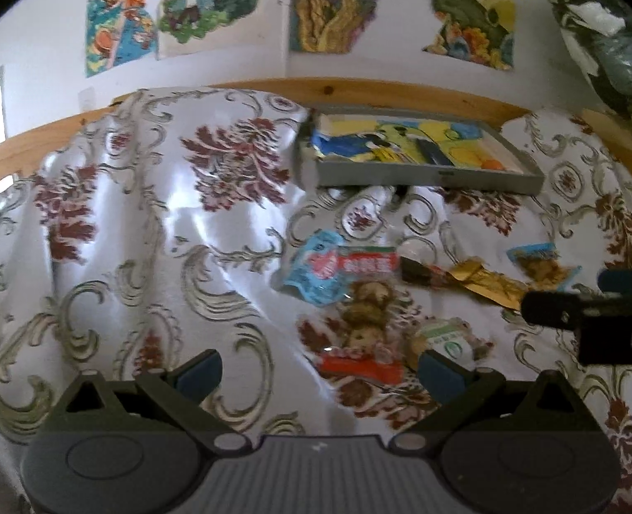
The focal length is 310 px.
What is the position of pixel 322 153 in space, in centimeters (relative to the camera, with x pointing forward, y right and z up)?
(39.5, 0.8, 13.9)

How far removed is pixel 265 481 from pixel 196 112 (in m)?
0.47

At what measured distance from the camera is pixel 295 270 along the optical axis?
0.29 metres

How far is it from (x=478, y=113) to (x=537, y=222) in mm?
328

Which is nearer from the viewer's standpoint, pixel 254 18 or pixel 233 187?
pixel 233 187

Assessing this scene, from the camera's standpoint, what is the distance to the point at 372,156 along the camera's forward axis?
0.46 m

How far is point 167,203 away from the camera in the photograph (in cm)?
27.1

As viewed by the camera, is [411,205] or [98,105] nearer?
[411,205]

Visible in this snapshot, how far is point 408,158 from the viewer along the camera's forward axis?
42.1 cm

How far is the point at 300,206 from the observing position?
392mm

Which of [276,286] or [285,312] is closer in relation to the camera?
[285,312]

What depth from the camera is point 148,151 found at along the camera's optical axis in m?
0.32

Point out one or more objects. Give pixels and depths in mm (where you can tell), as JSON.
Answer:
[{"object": "red-labelled clear packet", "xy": [365, 309]}, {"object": "cloth", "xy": [132, 238], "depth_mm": 267}]

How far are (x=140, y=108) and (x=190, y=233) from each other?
273 millimetres

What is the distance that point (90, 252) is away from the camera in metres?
0.23

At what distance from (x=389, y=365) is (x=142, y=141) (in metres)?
0.38

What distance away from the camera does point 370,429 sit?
15.0cm

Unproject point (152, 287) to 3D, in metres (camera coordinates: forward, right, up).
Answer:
(0.218, -0.130, -0.022)
